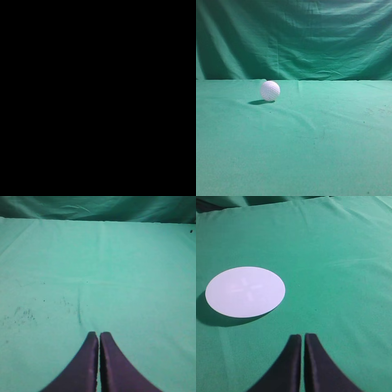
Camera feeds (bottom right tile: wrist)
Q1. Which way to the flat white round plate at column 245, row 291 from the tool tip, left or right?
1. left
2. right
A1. 1

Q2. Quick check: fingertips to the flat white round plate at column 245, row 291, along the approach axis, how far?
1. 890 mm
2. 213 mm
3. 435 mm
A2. 2

